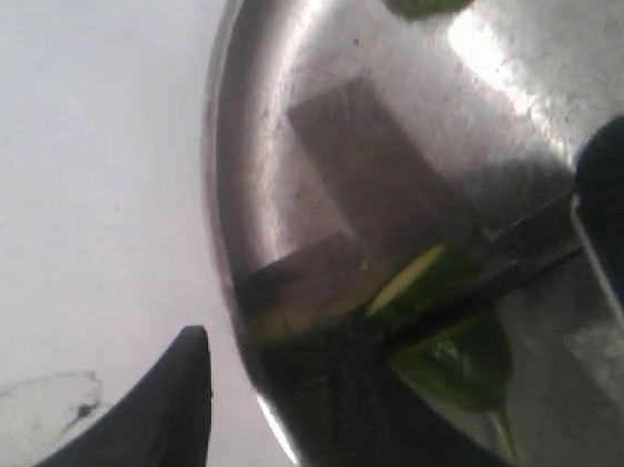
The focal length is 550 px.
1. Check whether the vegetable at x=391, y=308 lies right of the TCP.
yes
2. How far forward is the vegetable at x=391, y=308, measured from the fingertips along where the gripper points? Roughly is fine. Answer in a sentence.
In the pointing direction, the distance still to close between the jaws and the vegetable at x=391, y=308 is 0.02 m.
